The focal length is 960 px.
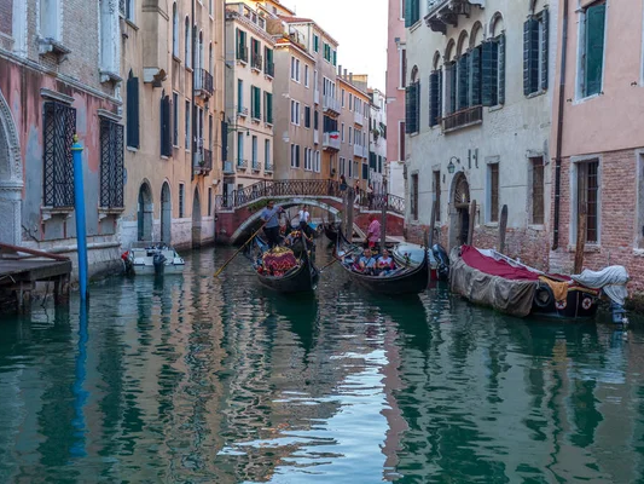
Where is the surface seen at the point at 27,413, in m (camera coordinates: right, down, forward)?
(-2.19, 1.27, 7.12)

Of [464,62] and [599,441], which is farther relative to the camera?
[464,62]

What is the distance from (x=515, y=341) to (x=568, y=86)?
500 centimetres

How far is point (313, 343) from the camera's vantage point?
10828mm

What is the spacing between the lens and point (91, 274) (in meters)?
16.9

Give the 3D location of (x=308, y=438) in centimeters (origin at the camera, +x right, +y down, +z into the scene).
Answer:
(-9, 131, 641)

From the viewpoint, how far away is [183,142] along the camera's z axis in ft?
83.3

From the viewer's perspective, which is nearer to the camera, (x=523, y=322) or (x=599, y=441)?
(x=599, y=441)

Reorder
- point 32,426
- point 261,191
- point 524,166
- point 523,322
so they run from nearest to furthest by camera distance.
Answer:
1. point 32,426
2. point 523,322
3. point 524,166
4. point 261,191

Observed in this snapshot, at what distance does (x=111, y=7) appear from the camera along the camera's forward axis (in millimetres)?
17571

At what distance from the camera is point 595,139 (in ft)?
44.0

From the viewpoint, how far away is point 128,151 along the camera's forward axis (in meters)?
19.7

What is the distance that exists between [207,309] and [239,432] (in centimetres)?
757

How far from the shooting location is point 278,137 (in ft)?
133

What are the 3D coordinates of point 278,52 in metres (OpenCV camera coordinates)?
(-1.83, -7.97, 40.50)

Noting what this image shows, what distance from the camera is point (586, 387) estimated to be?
8.21 meters

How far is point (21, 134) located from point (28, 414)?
7.25 metres

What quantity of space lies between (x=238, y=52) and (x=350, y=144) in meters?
20.2

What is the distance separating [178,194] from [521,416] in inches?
746

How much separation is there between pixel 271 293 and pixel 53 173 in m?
4.15

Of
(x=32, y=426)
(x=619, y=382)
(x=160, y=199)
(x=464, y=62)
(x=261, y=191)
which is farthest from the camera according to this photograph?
(x=261, y=191)

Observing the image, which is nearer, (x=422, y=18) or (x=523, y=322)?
(x=523, y=322)

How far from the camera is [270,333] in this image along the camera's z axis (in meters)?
11.6
